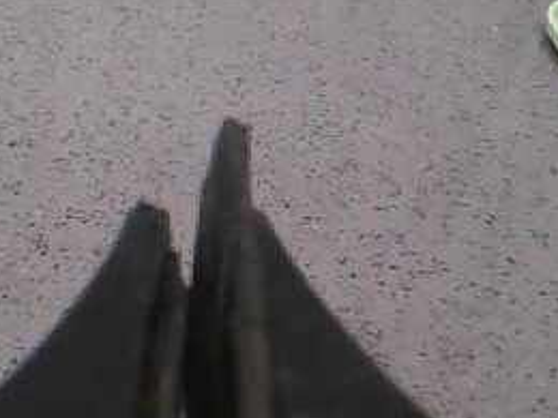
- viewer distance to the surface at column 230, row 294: 10 centimetres
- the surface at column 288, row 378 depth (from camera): 9 centimetres
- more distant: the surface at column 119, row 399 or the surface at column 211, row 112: the surface at column 211, row 112
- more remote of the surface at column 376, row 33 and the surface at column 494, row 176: the surface at column 376, row 33
